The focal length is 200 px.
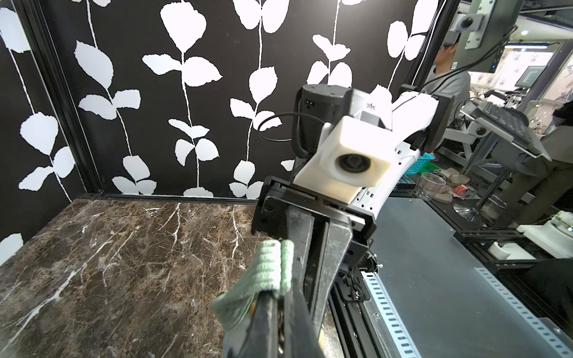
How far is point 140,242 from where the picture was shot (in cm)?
52.2

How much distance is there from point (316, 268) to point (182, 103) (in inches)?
24.78

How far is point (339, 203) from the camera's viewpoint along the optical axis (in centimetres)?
16.6

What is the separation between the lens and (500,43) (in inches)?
17.25

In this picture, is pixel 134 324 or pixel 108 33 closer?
pixel 134 324

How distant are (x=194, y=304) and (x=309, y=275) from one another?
400mm

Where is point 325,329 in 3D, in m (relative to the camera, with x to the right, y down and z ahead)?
(0.092, 0.305, 0.418)

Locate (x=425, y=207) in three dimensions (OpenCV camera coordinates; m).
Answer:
(0.614, 0.134, 0.856)

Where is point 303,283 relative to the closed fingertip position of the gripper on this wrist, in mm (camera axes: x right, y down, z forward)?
(14, 16, 34)

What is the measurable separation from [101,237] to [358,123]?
2.220 feet

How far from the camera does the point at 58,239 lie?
0.496 m

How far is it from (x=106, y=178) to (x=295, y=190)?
2.663ft

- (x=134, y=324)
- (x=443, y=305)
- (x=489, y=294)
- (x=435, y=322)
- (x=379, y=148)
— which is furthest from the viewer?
(x=489, y=294)

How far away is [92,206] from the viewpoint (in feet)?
1.956

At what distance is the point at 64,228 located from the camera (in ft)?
1.709

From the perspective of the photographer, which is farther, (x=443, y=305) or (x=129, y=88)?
(x=129, y=88)

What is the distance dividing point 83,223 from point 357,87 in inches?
34.84

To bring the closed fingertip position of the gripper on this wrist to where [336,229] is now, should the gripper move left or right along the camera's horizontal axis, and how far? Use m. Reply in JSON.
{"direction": "right", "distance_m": 0.040}

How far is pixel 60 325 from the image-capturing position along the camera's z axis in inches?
14.19

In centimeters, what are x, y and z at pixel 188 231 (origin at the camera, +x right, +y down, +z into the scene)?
(-26.5, 15.4, 57.3)

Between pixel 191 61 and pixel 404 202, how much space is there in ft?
3.064

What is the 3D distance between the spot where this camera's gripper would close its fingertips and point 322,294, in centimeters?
4.1

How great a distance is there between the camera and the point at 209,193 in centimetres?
77.6

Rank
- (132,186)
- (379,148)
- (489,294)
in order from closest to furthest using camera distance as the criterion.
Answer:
(379,148), (489,294), (132,186)

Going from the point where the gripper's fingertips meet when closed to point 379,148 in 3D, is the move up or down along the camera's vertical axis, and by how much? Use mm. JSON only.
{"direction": "up", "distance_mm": 62}

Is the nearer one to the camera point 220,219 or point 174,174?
point 220,219

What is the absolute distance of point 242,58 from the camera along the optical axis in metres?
0.571
